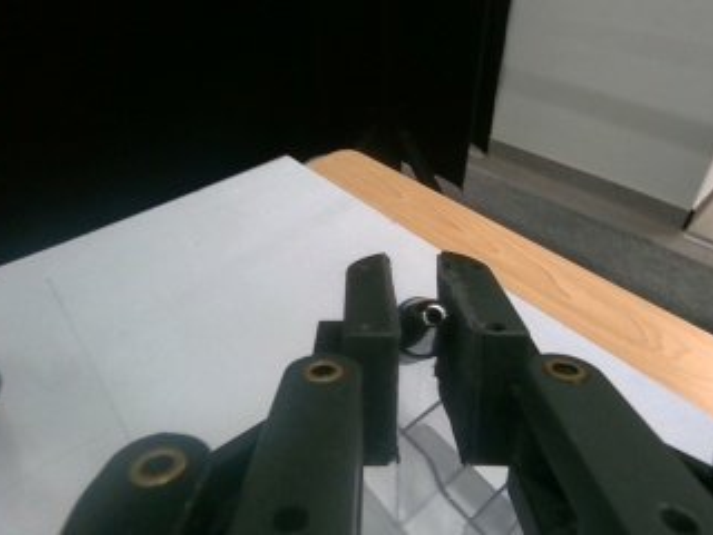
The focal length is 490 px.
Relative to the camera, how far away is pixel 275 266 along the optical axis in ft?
1.489

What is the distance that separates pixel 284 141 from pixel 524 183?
92.6 centimetres

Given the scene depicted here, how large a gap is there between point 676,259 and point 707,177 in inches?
10.01

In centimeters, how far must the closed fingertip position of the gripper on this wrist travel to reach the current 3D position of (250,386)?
26.6

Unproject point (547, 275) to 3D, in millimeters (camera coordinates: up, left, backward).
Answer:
(-7, -181, -455)

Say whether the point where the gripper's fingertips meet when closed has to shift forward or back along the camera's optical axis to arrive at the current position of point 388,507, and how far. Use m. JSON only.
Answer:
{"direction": "forward", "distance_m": 0.166}

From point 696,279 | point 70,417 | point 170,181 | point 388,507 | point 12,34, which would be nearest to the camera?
point 388,507

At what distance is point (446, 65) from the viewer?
130.3cm

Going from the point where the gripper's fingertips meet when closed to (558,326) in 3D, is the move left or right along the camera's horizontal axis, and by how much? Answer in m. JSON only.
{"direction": "right", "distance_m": 0.147}

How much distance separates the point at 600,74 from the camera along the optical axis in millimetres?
1468

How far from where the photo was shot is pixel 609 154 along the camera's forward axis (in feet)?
5.134

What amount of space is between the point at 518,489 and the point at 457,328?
27 millimetres

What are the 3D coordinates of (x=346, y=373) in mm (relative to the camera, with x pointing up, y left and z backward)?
(-15, 1, -69)

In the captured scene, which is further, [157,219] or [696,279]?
[696,279]

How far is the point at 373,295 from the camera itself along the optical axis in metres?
0.090

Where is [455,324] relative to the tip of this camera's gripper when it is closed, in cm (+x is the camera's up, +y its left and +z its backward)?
(-0.4, -0.6, 2.4)

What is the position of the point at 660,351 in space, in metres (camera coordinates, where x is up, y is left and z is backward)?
(-0.067, -0.242, -0.376)

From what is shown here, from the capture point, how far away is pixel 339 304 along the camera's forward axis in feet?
1.346

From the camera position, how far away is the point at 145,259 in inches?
18.51

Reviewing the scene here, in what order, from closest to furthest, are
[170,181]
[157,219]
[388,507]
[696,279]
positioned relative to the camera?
[388,507] < [157,219] < [170,181] < [696,279]

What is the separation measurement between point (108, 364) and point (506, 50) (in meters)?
1.709

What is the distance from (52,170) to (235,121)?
40.7cm

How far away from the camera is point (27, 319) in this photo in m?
0.414

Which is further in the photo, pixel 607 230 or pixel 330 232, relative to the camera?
pixel 607 230

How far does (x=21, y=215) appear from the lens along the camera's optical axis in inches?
36.97

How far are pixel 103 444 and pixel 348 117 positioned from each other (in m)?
1.255

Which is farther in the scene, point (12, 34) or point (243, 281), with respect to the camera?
point (12, 34)
